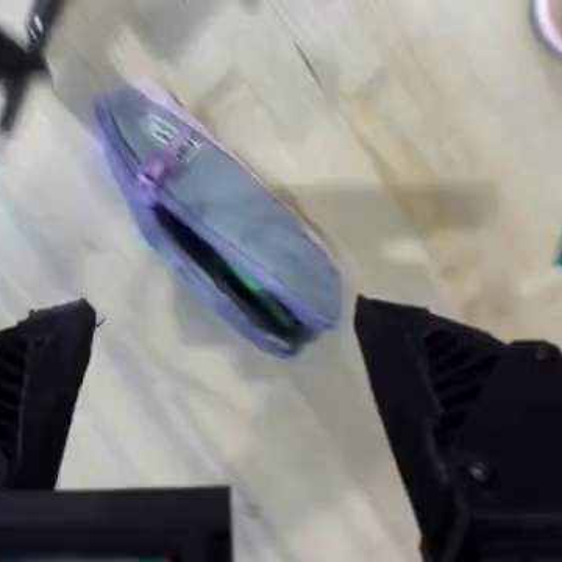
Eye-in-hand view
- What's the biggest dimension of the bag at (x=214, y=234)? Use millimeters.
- approx. 208 millimetres
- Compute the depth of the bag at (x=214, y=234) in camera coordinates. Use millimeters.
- approx. 342 millimetres
